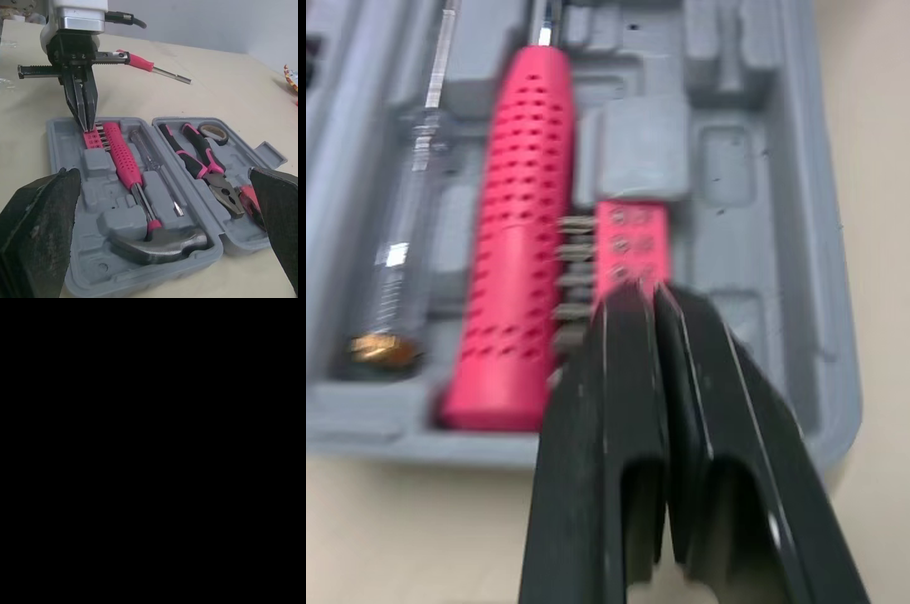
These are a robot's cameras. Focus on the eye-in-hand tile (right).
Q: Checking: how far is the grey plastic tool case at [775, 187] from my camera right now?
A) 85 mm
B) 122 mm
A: B
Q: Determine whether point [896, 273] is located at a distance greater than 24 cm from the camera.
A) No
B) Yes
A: A
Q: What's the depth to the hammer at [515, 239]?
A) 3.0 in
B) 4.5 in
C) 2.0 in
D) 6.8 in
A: B
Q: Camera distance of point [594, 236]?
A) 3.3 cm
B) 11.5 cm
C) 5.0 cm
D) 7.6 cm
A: B
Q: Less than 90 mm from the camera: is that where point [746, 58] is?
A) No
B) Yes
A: A
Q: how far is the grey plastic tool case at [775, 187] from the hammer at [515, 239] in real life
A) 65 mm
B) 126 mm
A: A
